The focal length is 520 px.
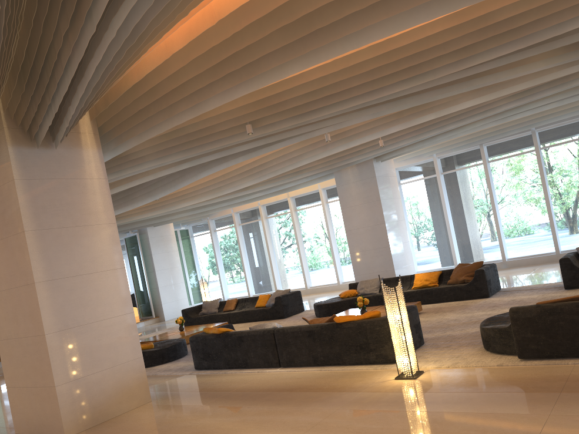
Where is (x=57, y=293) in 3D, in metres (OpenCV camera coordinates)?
(-2.82, 0.94, 6.43)

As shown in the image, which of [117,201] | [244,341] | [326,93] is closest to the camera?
[326,93]

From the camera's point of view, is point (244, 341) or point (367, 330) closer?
point (367, 330)

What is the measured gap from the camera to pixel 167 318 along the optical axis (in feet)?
63.4

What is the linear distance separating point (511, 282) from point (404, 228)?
3744 millimetres

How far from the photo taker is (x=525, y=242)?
14015mm

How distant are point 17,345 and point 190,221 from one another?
14.7 m

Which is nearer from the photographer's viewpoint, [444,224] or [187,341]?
[187,341]

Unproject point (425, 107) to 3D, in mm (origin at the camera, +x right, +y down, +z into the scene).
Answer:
(2423, -1957, 9321)

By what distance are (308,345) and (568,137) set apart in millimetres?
9993

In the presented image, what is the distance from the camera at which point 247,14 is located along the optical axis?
16.5 feet

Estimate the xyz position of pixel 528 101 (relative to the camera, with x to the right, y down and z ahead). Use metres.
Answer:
(4.45, -2.14, 9.66)

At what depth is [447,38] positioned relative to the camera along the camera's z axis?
20.6 ft

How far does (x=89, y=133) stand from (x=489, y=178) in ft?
35.6

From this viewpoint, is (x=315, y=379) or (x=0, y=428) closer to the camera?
(x=315, y=379)

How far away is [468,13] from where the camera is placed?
5967mm

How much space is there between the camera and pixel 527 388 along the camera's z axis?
4.61 meters

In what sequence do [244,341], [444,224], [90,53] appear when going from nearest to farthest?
[90,53]
[244,341]
[444,224]

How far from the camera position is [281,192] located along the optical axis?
16.8 meters

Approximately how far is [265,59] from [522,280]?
8.43 metres

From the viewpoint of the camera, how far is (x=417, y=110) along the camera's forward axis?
942 centimetres

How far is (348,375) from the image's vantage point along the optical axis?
6.34 meters

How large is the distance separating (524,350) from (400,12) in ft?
12.0
